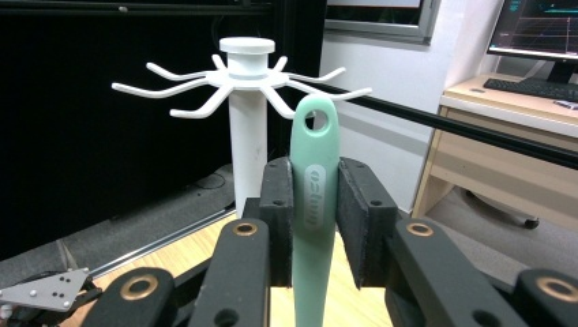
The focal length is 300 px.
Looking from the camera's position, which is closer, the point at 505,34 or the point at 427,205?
the point at 505,34

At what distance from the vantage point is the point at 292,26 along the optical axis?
124.1cm

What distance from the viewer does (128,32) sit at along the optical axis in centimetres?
113.0

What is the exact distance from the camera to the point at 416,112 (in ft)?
3.554

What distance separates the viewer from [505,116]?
112.9 centimetres

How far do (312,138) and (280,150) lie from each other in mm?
1601

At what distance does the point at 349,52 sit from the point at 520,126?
83.1cm

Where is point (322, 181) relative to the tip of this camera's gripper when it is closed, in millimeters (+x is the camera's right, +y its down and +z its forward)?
(3, 0, -10)

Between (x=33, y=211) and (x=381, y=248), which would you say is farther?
(x=33, y=211)

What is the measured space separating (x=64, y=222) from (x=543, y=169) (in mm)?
1956

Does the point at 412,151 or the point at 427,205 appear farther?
the point at 427,205

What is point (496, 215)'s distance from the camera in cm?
173.5

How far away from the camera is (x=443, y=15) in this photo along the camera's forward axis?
3.887ft

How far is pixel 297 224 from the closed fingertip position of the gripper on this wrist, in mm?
18

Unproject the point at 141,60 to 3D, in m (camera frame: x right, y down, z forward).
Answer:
(-0.603, -0.420, 1.206)

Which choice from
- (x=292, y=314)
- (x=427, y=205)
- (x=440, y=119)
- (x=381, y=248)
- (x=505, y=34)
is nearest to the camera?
(x=381, y=248)

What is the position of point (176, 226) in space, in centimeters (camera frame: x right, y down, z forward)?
(-61.1, 34.8, 161.4)

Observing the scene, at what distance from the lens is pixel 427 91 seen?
1.321m

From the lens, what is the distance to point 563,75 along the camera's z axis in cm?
136.1

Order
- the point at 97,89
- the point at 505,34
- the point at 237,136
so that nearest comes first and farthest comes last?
the point at 237,136
the point at 97,89
the point at 505,34

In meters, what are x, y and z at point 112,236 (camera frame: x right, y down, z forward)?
(-0.906, 0.377, 1.516)

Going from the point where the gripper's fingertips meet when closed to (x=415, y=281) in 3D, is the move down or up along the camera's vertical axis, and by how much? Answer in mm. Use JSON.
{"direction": "down", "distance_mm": 17}

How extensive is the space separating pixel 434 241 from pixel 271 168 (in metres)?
0.053

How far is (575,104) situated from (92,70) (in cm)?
184.4

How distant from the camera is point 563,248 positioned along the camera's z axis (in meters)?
1.518

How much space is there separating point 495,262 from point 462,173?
0.471 m

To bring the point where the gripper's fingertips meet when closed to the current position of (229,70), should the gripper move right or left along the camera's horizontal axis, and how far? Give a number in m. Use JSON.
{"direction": "left", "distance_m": 0.037}
